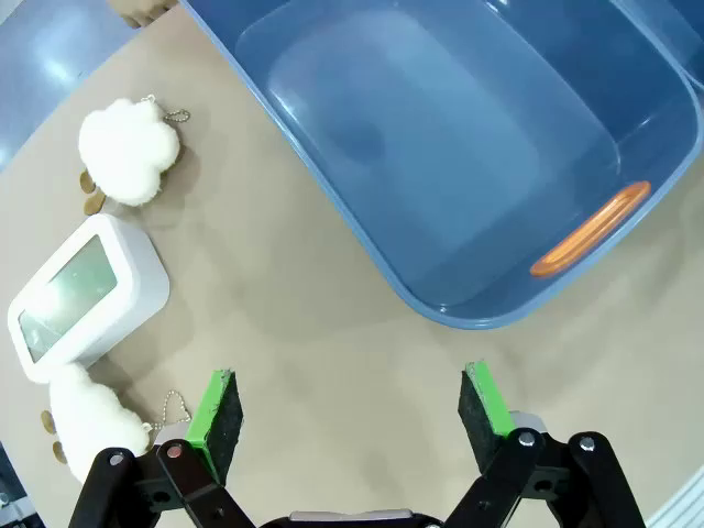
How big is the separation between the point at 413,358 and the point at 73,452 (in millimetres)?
245

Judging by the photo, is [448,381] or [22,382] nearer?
[448,381]

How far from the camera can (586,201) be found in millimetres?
225

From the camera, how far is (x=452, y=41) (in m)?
0.249

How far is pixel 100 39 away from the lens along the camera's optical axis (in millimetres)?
1413

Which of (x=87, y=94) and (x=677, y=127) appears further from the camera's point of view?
(x=87, y=94)

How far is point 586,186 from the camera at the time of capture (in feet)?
0.743

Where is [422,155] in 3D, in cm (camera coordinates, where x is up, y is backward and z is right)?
(7.2, -24.2, 4.5)

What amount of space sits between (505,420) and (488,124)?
0.200 meters

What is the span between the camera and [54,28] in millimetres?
1476

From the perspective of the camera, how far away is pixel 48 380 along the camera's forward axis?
0.221 meters

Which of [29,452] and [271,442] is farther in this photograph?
[29,452]

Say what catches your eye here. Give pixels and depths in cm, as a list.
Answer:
- blue basket (440, 143): 24.2 cm

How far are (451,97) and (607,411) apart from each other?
0.237 metres

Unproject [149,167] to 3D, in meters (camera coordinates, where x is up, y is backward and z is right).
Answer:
(0.071, -0.246, -0.140)

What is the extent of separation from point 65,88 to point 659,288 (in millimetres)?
2154

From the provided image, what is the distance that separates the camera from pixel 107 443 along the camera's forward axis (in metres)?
0.209

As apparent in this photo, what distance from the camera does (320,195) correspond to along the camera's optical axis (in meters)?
0.254
